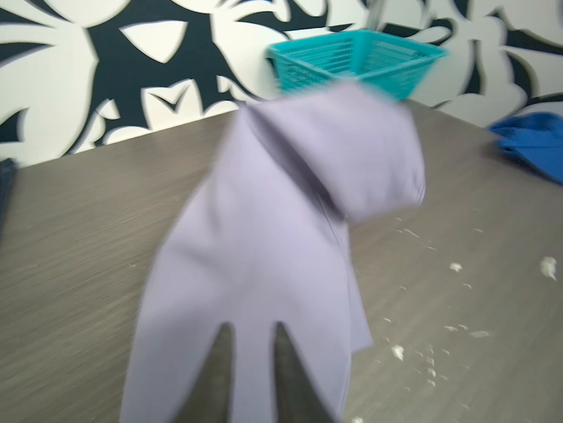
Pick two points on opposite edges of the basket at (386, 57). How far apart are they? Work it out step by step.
Actual span ≈ 37.1 cm
Edge pixels: (270, 57), (429, 68)
Span in pixels = √((429 - 270)² + (68 - 57)²) = 159 px
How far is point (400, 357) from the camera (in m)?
0.22
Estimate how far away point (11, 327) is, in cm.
23.8
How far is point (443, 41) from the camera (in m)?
0.57
